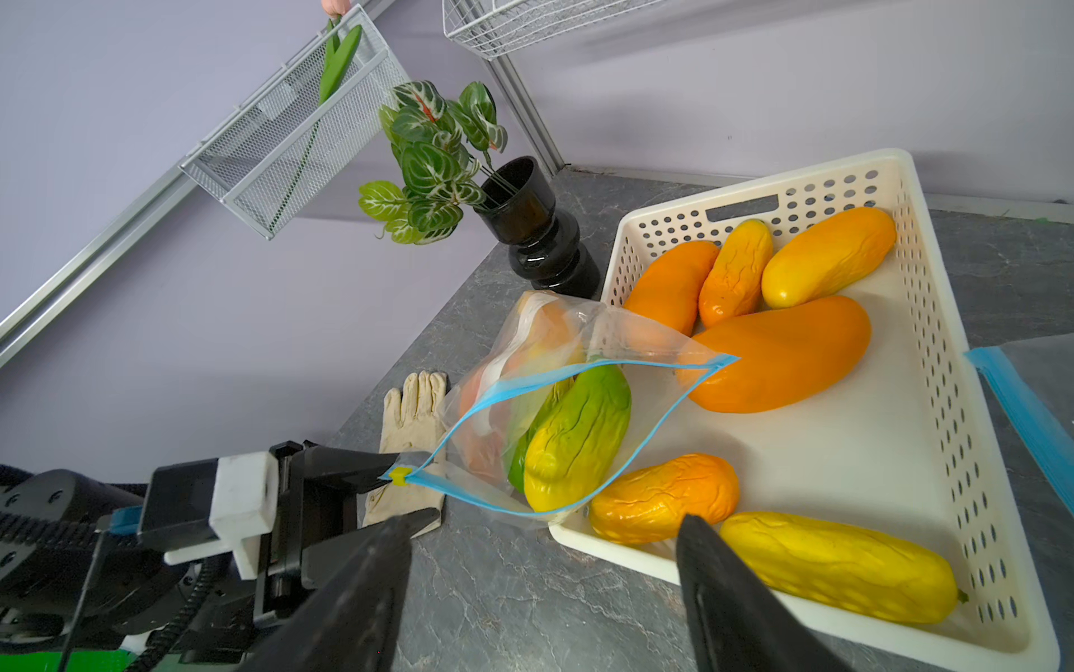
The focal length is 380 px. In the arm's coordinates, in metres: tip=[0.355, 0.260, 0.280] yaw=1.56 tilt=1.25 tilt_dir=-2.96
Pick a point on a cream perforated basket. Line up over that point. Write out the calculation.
Cream perforated basket: pixel (881, 453)
Where the gripper would land: (728, 639)
Gap right in the image ≈ 0.136 m
Gap up in the image ≈ 0.093 m
Image right, in the arm's axes = (cos(yaw), sin(yaw)) = (cos(1.56), sin(1.56)) = (0.011, 1.000)
Image up, in the arm's axes = (-sin(yaw), cos(yaw)) = (-1.000, 0.011)
Move = gap right · image right + gap up · image up = 0.136 · (0.011, 1.000) + 0.093 · (-1.000, 0.011) = (-0.092, 0.137) m
Target = tip + move = (0.355, 0.260) + (-0.092, 0.137) = (0.263, 0.397) m
Distance to move = √((-0.092)² + 0.137²) = 0.165 m
Already lined up (within 0.02 m)? 0.165 ≥ 0.02, so no
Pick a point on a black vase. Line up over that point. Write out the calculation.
Black vase: pixel (550, 257)
Where the gripper would land: (728, 639)
Gap right in the image ≈ -0.085 m
Gap up in the image ≈ 0.346 m
Image right, in the arm's axes = (cos(yaw), sin(yaw)) = (cos(1.56), sin(1.56)) = (0.011, 1.000)
Image up, in the arm's axes = (-sin(yaw), cos(yaw)) = (-1.000, 0.011)
Move = gap right · image right + gap up · image up = -0.085 · (0.011, 1.000) + 0.346 · (-1.000, 0.011) = (-0.347, -0.081) m
Target = tip + move = (0.355, 0.260) + (-0.347, -0.081) = (0.008, 0.179) m
Distance to move = √((-0.347)² + (-0.081)²) = 0.356 m
Already lined up (within 0.02 m)? 0.356 ≥ 0.02, so no
